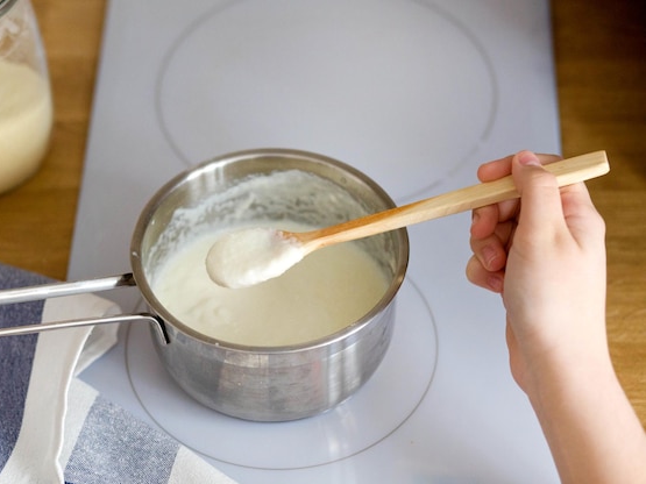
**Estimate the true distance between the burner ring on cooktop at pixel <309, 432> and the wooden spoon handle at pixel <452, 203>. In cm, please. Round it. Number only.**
15

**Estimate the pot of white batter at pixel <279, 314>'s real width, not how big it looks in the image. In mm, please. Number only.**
156

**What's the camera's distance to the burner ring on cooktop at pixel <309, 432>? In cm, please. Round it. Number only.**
86

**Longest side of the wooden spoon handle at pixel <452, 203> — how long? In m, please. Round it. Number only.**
0.16

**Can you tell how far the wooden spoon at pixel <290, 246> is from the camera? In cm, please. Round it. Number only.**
83

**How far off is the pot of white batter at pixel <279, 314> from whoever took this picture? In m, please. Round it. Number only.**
0.88

